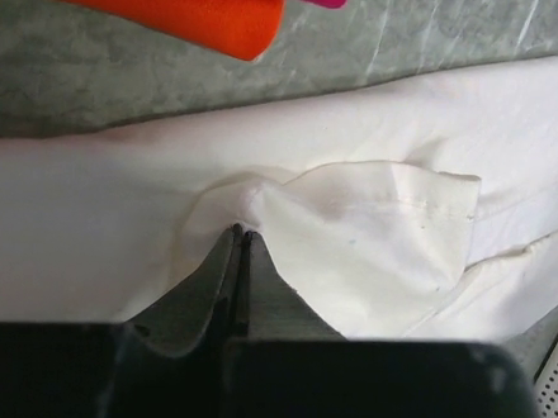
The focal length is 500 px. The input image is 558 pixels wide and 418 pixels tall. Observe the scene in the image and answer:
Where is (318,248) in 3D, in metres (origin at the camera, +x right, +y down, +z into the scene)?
(0.016, 0.016, 0.198)

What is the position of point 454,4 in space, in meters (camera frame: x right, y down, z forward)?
(0.080, -0.093, 0.222)

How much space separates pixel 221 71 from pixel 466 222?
140mm

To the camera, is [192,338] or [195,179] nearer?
[192,338]

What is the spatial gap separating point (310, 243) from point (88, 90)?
10.1cm

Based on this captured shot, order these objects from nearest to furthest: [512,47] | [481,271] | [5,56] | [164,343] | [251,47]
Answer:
[164,343] < [5,56] < [251,47] < [512,47] < [481,271]

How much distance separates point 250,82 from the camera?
16.6cm

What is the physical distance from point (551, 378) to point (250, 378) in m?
0.746

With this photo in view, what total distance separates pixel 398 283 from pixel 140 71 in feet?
0.487

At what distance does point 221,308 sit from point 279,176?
0.101 metres

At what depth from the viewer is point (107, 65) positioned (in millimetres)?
132

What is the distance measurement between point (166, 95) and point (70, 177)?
0.129 ft

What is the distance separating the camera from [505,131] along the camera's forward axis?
298mm

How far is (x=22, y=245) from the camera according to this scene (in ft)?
0.408

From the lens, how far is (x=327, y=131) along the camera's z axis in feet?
0.607

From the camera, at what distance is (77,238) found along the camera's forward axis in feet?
0.447

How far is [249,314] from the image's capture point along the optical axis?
0.280 feet

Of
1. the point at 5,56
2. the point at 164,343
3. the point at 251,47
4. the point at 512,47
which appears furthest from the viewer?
the point at 512,47

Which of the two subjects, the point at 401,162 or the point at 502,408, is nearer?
the point at 502,408

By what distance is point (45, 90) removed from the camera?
12.4 centimetres

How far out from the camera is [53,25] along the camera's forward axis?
119mm

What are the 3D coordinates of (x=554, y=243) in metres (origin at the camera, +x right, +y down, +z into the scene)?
(0.245, 0.031, 0.447)
